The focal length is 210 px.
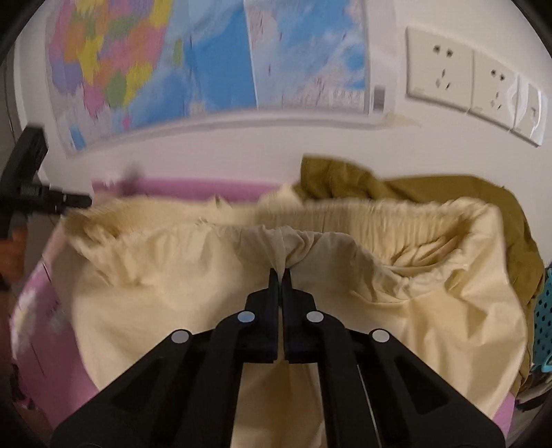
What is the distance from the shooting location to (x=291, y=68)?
7.49 inches

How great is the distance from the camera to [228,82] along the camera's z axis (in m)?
0.22

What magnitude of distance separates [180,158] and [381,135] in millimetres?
314

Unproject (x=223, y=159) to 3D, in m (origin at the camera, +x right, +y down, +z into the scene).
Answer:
(-0.083, -0.103, 0.309)

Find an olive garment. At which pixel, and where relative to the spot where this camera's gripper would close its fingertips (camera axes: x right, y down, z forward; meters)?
(431, 190), offset (0.181, -0.080, 0.072)

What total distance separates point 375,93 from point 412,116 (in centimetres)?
5.0

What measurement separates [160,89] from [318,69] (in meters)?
0.24

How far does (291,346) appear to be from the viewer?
6.7 cm

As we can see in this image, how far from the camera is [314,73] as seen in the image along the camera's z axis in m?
0.19

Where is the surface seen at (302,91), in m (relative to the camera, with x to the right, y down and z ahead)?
(0.029, -0.155, 0.206)

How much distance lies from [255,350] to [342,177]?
0.18 m

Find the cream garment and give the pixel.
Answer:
[345, 293]

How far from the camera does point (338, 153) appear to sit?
242 mm

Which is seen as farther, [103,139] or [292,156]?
[103,139]

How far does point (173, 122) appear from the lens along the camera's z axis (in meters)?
0.28

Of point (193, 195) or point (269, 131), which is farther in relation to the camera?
point (193, 195)

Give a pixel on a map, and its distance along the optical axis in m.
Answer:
[207,62], 0.204 m

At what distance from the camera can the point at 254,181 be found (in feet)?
1.05

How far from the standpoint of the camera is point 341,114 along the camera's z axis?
0.695ft

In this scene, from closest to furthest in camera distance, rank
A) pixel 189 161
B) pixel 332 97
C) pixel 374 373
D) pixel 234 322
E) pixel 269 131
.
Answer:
pixel 374 373
pixel 234 322
pixel 332 97
pixel 269 131
pixel 189 161
